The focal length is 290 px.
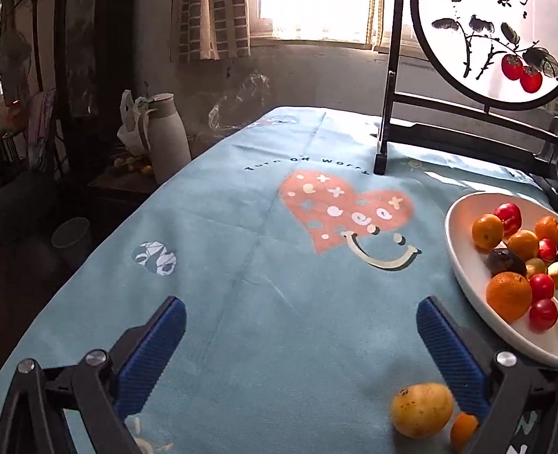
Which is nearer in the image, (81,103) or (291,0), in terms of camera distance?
(291,0)

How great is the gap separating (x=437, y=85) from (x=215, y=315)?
1058 mm

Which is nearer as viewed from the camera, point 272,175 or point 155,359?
point 155,359

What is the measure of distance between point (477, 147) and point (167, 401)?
1.752 feet

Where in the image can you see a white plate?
(463, 256)

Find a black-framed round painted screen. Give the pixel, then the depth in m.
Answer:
[492, 27], 0.266 m

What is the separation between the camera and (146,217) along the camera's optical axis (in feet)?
0.95

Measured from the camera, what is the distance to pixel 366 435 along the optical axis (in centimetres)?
13.6

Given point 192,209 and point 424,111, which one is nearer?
point 192,209

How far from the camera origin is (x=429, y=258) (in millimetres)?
254

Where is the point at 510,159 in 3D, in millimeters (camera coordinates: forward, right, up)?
(372, 403, 115)

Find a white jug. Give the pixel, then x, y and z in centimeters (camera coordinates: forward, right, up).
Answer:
[165,130], at (80.3, -35.6, 29.3)

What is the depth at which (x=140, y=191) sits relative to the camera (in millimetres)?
909

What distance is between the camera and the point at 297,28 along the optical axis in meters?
0.87

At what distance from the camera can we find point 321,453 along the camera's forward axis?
13.0 centimetres

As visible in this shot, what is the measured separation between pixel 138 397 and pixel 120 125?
1348 mm

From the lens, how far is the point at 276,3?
2.871 ft

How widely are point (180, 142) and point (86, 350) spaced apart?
794 millimetres

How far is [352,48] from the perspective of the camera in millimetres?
870

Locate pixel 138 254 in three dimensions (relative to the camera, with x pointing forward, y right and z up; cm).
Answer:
(24.9, -13.4, -2.6)
